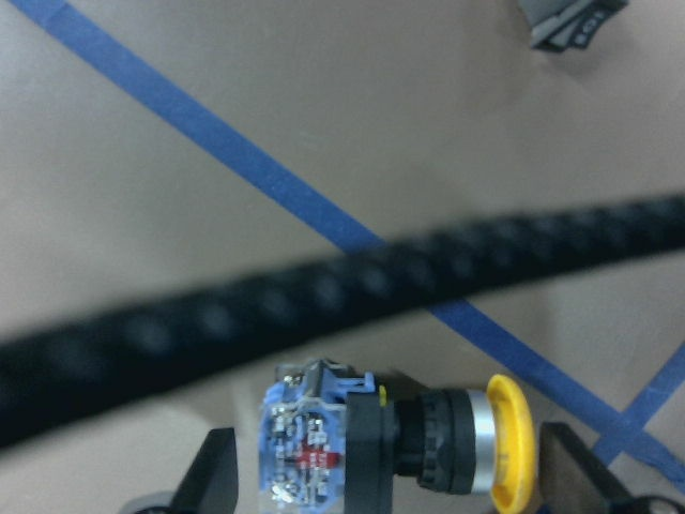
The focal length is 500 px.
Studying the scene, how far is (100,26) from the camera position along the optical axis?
0.459 feet

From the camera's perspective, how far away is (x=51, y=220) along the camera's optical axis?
5.89 inches

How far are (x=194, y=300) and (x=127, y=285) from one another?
0.021 meters

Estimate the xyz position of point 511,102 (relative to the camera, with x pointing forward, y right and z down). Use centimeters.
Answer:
(15.0, 5.0, -4.7)

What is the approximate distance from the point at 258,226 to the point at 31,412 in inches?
3.49

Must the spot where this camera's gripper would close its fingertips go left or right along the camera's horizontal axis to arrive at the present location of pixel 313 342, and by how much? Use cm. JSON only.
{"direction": "left", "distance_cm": 2.3}

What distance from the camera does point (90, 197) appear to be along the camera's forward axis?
0.489 feet

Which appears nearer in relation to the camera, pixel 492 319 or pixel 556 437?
pixel 556 437

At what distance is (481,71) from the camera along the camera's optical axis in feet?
0.484

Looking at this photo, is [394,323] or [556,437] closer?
[556,437]

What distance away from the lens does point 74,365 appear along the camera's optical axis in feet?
0.501

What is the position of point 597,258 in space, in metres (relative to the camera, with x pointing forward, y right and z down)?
(0.160, 0.082, 0.000)

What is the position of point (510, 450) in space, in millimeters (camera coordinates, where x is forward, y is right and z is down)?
(139, 46, 54)

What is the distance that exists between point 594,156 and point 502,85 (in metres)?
0.037

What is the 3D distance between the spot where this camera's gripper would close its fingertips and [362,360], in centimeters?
2.5

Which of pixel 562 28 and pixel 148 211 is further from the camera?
pixel 148 211

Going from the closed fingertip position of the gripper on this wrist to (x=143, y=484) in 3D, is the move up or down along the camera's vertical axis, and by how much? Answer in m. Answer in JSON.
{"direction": "down", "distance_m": 0.019}

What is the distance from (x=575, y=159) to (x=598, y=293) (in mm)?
45

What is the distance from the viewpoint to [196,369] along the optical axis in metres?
0.160

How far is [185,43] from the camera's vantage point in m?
0.142

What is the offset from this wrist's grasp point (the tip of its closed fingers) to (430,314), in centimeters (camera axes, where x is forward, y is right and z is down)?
(0.1, 1.5, -4.0)

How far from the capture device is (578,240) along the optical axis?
0.522 feet

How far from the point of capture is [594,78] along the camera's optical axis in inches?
5.89

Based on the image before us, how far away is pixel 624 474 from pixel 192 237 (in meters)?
0.170
